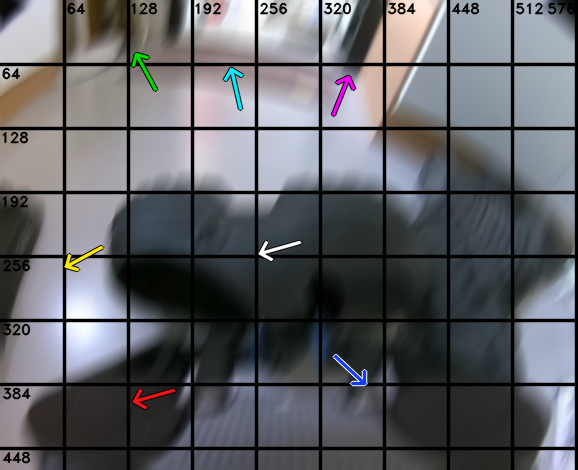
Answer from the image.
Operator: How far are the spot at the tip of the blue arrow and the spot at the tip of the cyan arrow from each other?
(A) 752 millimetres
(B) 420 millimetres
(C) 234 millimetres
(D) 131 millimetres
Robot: (A) 752 millimetres
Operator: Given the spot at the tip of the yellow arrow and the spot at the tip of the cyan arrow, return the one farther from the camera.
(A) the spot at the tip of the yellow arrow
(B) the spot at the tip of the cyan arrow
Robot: (B) the spot at the tip of the cyan arrow
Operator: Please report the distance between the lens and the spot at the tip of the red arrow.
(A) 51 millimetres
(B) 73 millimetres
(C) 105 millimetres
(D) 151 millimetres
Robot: (A) 51 millimetres
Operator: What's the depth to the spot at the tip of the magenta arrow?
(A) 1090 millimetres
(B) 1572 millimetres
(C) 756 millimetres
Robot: (C) 756 millimetres
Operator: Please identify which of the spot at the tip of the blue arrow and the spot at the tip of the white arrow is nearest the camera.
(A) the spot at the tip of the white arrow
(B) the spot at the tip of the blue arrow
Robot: (B) the spot at the tip of the blue arrow
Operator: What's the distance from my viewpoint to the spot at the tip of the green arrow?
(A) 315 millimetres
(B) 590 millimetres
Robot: (B) 590 millimetres
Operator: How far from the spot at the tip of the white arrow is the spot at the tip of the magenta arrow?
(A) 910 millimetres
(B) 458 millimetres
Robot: (A) 910 millimetres
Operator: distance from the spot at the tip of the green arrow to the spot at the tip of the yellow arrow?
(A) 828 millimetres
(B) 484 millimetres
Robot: (A) 828 millimetres
